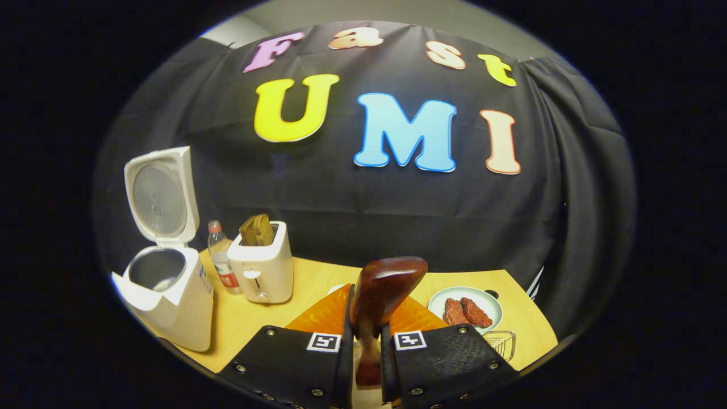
| point column 246, row 211 z distance from camera (inches) | 23.7 |
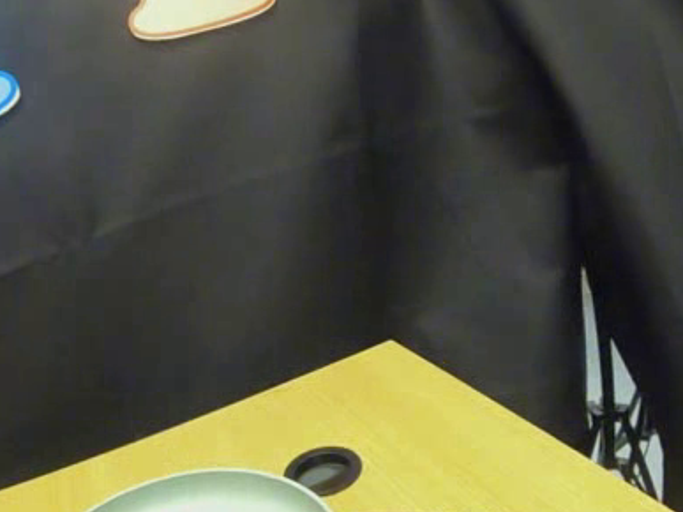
| point column 405, row 20 z distance from camera (inches) | 24.4 |
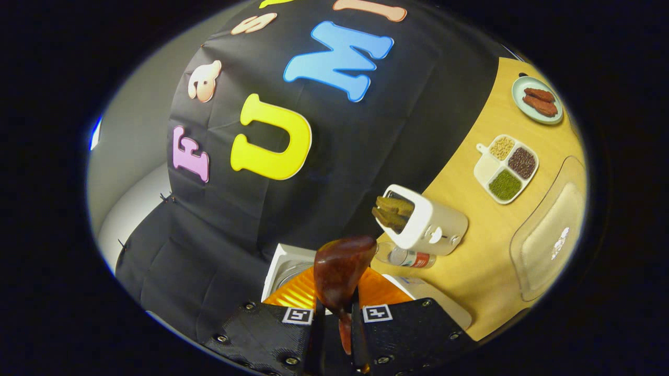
| point column 319, row 195 z distance from camera (inches) | 24.7 |
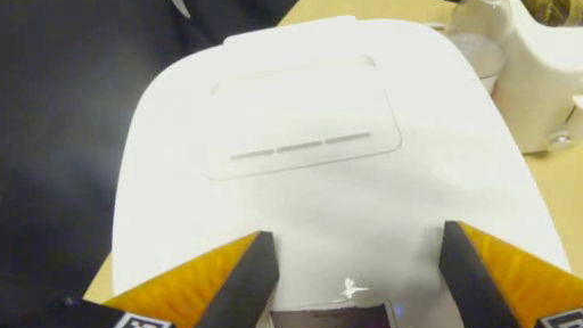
| point column 471, row 145 z distance from camera (inches) | 7.2 |
